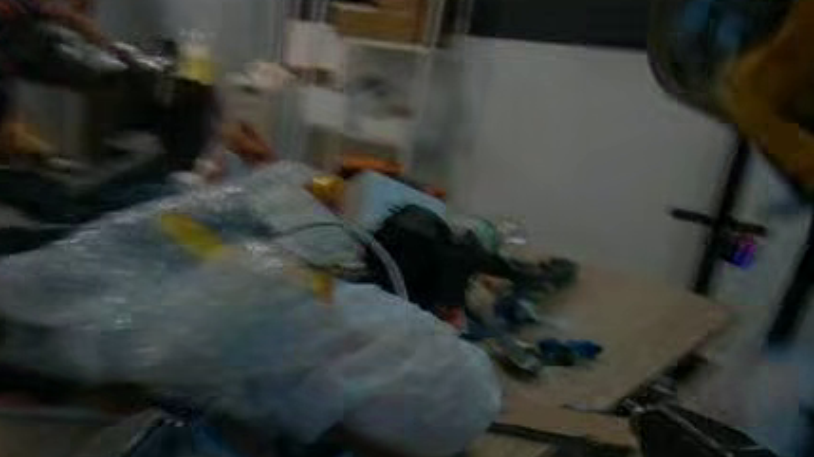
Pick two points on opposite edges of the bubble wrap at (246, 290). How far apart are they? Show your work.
True size ≈ 25.2 cm
Endpoints: (59, 241), (483, 353)
Apparent size = √((483 - 59)² + (353 - 241)²) = 439 px
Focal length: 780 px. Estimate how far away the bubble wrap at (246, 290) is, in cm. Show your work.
Depth = focal length × true size / apparent size = 780 × 25.2 / 439 = 44.8 cm
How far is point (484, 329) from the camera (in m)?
0.68
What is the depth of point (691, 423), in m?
0.10
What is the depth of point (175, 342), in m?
0.41
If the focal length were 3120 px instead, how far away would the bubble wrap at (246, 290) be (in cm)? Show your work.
Depth = focal length × true size / apparent size = 3120 × 25.2 / 439 = 179.1 cm
